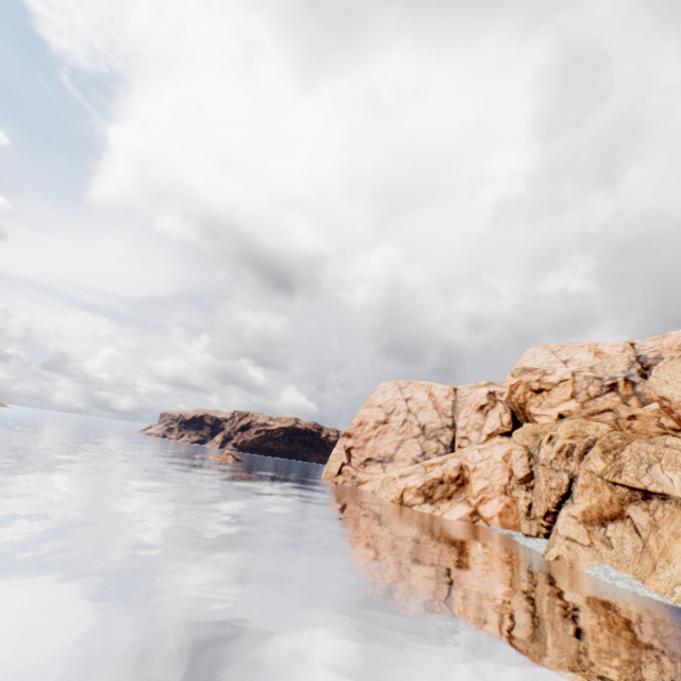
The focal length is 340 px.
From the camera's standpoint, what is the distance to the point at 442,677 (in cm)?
1255

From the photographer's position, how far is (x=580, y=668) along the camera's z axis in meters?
14.5

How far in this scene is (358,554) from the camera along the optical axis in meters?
25.6

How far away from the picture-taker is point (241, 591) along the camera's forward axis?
55.5 ft

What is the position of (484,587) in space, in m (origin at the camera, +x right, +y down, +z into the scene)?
(9.53, 16.35, 22.50)

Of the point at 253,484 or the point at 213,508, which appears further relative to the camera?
the point at 253,484

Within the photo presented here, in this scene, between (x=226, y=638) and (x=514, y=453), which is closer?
(x=226, y=638)

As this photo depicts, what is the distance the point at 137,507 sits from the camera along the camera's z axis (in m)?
29.7

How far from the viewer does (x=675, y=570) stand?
26.8m

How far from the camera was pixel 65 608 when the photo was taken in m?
13.4

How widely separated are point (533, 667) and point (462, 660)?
3079 millimetres

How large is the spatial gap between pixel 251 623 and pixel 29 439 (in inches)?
3101

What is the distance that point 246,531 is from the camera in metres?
27.3

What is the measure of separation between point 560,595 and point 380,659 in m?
17.6

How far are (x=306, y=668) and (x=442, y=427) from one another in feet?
239

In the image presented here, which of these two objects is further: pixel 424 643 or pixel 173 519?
pixel 173 519

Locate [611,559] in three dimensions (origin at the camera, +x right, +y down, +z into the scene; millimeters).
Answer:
(24394, 19697, 30672)

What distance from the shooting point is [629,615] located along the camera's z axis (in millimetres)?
21484

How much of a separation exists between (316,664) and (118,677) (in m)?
6.33

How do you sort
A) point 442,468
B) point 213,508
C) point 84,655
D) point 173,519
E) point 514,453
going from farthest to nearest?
point 442,468 > point 514,453 > point 213,508 > point 173,519 > point 84,655

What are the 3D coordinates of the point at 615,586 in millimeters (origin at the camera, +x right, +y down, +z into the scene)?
(21975, 19680, 27203)

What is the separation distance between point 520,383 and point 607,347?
3023 cm

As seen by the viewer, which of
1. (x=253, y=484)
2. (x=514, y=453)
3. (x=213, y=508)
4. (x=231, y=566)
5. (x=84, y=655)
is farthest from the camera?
(x=253, y=484)
